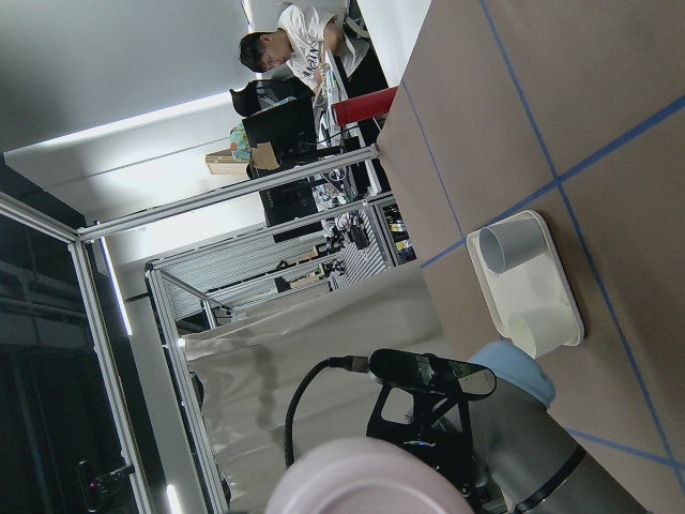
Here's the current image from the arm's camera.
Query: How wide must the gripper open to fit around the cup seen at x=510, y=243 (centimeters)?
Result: 6.6 centimetres
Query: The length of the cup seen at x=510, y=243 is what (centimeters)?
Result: 9.6 centimetres
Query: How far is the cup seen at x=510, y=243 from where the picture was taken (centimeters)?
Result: 73.0 centimetres
